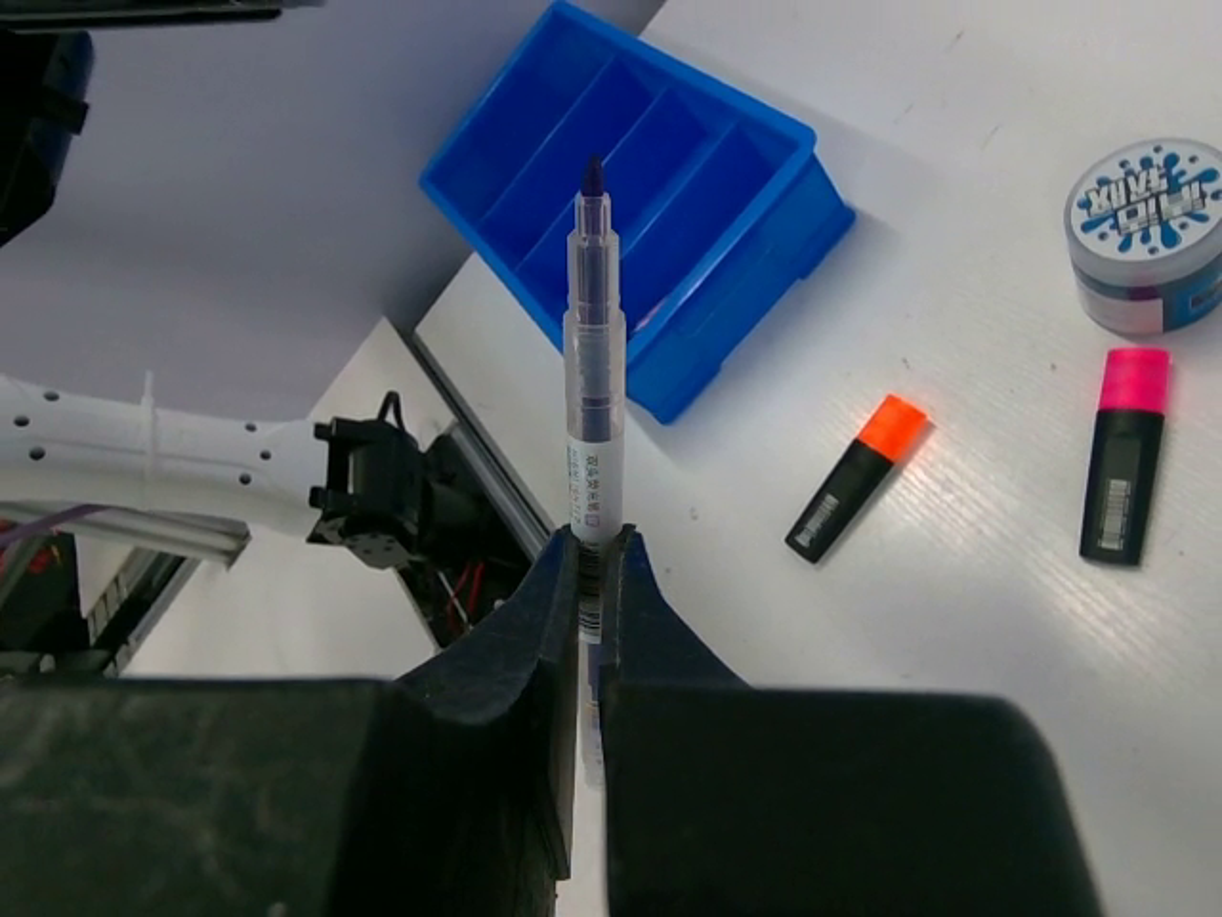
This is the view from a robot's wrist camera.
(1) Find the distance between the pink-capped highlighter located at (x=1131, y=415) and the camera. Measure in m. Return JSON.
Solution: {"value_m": 0.35}
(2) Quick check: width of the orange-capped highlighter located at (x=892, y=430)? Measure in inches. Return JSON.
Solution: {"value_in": 1}
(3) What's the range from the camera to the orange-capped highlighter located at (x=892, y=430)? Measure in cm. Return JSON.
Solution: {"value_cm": 42}
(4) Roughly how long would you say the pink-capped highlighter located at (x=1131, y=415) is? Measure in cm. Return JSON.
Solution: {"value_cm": 10}
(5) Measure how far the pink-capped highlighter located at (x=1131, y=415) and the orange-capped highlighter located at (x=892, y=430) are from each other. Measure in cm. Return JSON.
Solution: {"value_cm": 11}
